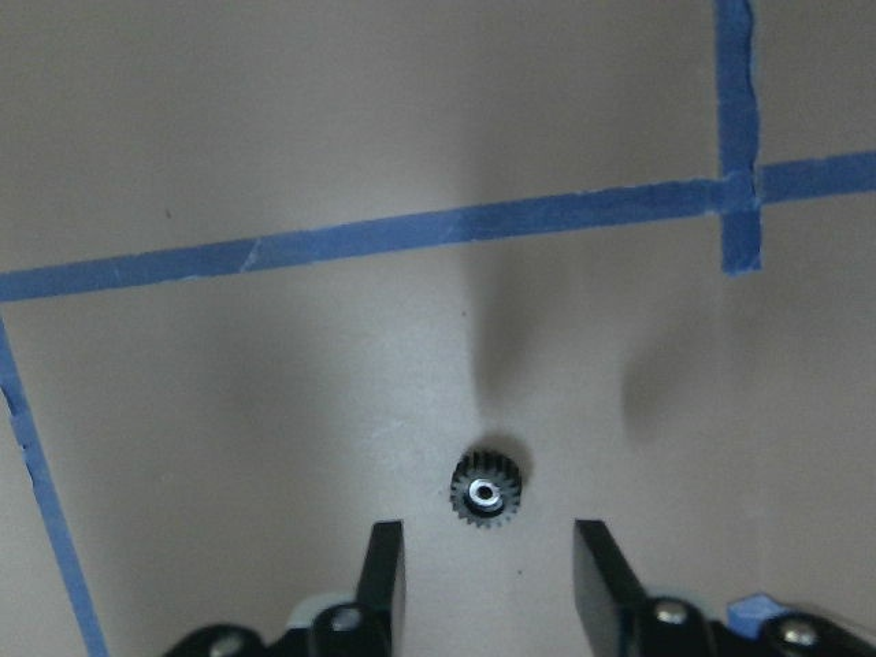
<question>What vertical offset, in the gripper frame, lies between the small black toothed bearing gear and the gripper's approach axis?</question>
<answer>Go 0.2 inches up.</answer>
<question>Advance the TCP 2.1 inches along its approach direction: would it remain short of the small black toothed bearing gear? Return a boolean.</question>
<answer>false</answer>
